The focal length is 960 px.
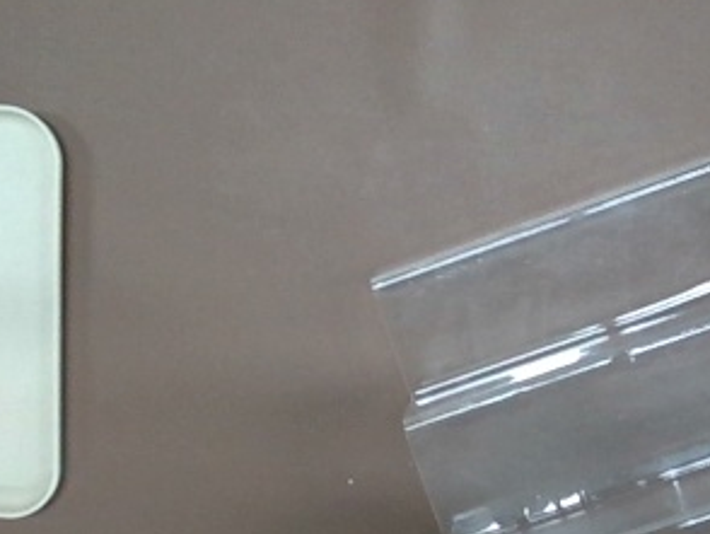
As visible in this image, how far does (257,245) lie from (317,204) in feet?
0.150

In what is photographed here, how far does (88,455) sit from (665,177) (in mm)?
402

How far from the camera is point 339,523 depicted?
610mm

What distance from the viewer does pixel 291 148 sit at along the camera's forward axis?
0.599 meters

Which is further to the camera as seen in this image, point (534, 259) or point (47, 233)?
point (47, 233)

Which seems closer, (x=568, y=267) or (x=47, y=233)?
(x=568, y=267)

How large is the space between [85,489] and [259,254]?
19.1 centimetres

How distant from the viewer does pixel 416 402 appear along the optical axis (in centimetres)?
59.4

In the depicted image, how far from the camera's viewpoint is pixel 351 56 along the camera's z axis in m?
0.590

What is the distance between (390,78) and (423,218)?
86mm

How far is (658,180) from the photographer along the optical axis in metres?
0.559

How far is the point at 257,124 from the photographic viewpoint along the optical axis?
1.974ft

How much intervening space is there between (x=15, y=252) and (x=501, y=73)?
12.59 inches

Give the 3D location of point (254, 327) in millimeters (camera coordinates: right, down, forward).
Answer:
(-62, 38, 610)

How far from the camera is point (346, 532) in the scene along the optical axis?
0.610 meters

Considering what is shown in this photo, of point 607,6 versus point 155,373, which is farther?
point 155,373

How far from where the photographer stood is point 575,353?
1.866ft

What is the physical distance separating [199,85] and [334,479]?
0.840 ft

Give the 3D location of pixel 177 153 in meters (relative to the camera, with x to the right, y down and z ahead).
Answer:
(-0.107, -0.068, 0.613)

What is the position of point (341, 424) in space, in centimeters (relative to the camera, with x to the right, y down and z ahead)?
(-0.8, 9.9, 60.5)

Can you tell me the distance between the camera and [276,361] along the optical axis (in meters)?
0.609
